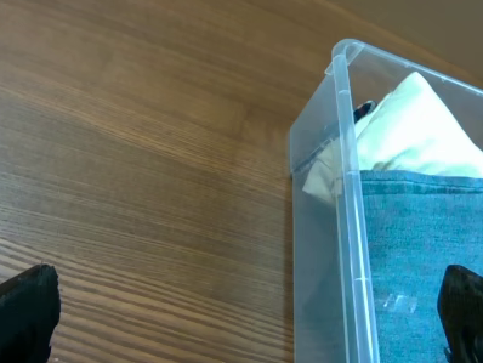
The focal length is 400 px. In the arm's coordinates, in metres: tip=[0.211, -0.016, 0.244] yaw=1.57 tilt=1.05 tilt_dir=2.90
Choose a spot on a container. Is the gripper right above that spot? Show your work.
Container: pixel (336, 338)
Going straight down, the gripper lands at: (120, 351)
Error right in the picture ≈ 0.147 m
Error up in the picture ≈ 0.010 m
Picture right, in the arm's axes = (cos(yaw), sin(yaw)) = (cos(1.57), sin(1.57)) = (0.001, 1.000)
Picture up, in the arm's axes = (-sin(yaw), cos(yaw)) = (-1.000, 0.001)
Move = error right · picture right + error up · picture up = 0.147 · (0.001, 1.000) + 0.010 · (-1.000, 0.001) = (-0.010, 0.147) m
Goal = tip + move = (0.211, -0.016) + (-0.010, 0.147) = (0.201, 0.131) m
Length of the move = √((-0.010)² + 0.147²) = 0.147 m
Lined up (within 0.02 m)? 0.147 ≥ 0.02, so no
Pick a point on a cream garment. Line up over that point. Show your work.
Cream garment: pixel (412, 136)
Going straight down, the gripper lands at: (120, 351)
Error right in the picture ≈ 0.206 m
Error up in the picture ≈ 0.170 m
Picture right, in the arm's axes = (cos(yaw), sin(yaw)) = (cos(1.57), sin(1.57)) = (0.001, 1.000)
Picture up, in the arm's axes = (-sin(yaw), cos(yaw)) = (-1.000, 0.001)
Move = error right · picture right + error up · picture up = 0.206 · (0.001, 1.000) + 0.170 · (-1.000, 0.001) = (-0.170, 0.206) m
Goal = tip + move = (0.211, -0.016) + (-0.170, 0.206) = (0.041, 0.190) m
Length of the move = √((-0.170)² + 0.206²) = 0.267 m
Already lined up (within 0.02 m)? 0.267 ≥ 0.02, so no
